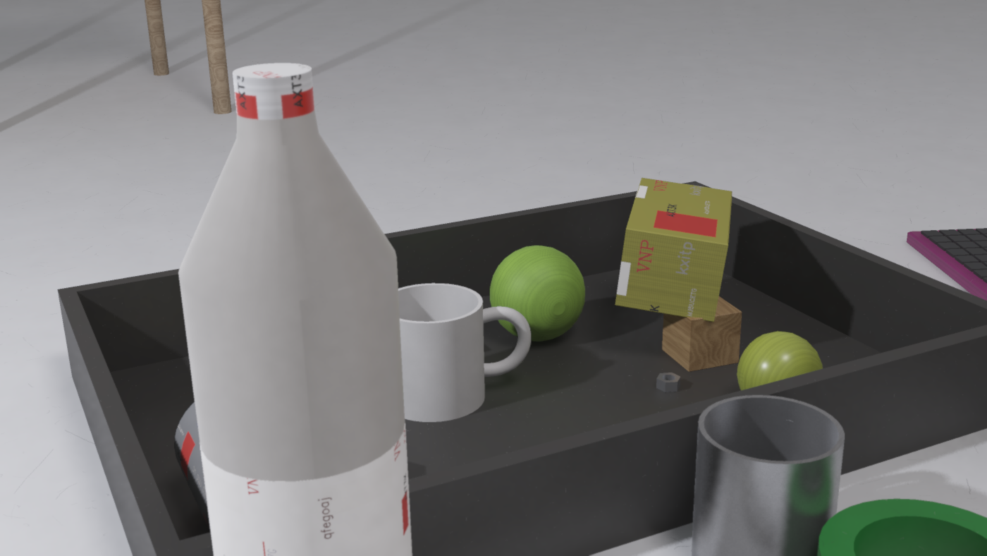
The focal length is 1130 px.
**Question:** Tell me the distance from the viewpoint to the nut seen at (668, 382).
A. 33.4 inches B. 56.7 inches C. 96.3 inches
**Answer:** A. 33.4 inches

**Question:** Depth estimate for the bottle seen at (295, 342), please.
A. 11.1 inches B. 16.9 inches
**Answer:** B. 16.9 inches

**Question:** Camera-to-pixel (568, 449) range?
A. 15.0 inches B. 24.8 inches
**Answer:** B. 24.8 inches

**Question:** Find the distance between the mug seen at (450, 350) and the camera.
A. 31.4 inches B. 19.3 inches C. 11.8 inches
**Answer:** A. 31.4 inches

